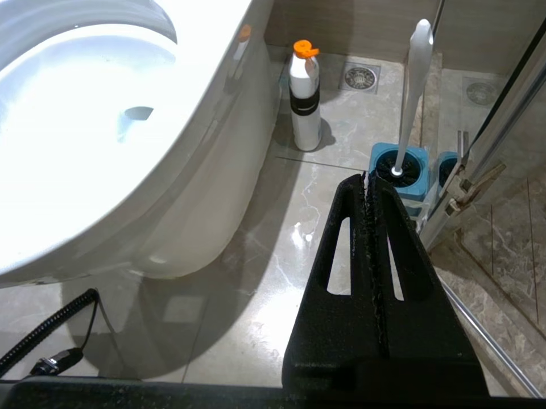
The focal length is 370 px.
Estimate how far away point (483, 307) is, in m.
0.636
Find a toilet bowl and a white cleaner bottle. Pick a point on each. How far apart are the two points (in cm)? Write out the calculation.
Toilet bowl: pixel (120, 88), depth ≈ 60.1 cm
White cleaner bottle: pixel (305, 66), depth ≈ 62.1 cm
Offset in the image plane ≈ 30.9 cm
Depth offset = 62.1 - 60.1 = 2.0 cm
Total distance = sqrt(offset in the image plane^2 + depth offset^2) = sqrt(30.9^2 + 2.0^2) = 31.0 cm
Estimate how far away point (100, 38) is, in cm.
54.6
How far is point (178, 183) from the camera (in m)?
0.434
